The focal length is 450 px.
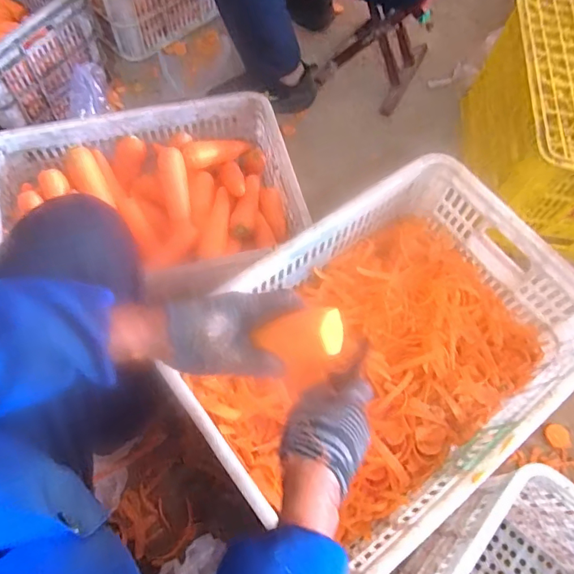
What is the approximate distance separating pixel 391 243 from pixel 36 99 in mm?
878

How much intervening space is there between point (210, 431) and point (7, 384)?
0.29m

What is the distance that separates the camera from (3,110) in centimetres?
101.3

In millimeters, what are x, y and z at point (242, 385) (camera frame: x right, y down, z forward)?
(-74, 168, 738)

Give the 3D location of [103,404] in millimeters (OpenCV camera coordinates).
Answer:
(-295, 193, 710)

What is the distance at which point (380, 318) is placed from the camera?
80.4cm

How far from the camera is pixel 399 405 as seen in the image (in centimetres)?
74.4

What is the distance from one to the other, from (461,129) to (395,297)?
2.371 ft

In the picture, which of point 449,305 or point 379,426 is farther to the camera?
point 449,305

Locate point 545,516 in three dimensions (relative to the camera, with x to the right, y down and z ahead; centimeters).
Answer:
(42.7, 38.2, 72.2)

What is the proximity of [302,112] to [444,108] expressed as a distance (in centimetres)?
44.0

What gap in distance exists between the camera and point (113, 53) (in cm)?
127.3

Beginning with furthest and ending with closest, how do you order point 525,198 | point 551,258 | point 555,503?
point 525,198 > point 551,258 > point 555,503

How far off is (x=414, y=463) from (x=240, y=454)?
0.27m

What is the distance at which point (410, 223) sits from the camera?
36.02 inches

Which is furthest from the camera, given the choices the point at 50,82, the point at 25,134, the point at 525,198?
the point at 50,82

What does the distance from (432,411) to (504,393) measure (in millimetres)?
150

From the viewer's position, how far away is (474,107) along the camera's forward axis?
4.215 ft

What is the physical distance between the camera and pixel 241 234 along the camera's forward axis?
0.82 m

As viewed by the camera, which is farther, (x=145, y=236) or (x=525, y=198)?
(x=525, y=198)

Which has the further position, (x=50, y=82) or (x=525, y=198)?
(x=50, y=82)

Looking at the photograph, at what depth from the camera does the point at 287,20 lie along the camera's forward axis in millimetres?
1050

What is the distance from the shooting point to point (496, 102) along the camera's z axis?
1202mm
